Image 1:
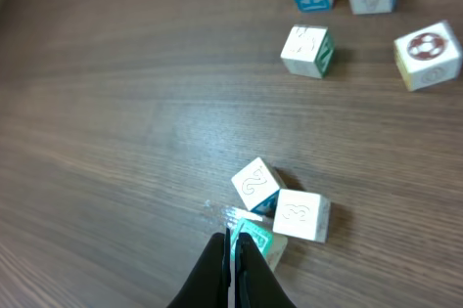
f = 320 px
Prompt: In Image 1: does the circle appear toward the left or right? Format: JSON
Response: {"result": "right"}

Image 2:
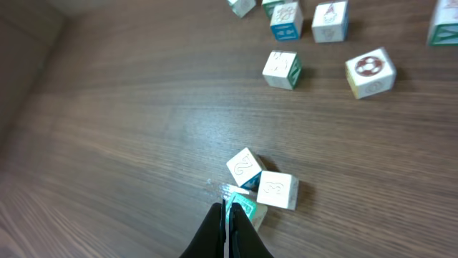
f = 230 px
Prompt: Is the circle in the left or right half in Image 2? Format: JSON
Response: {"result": "right"}

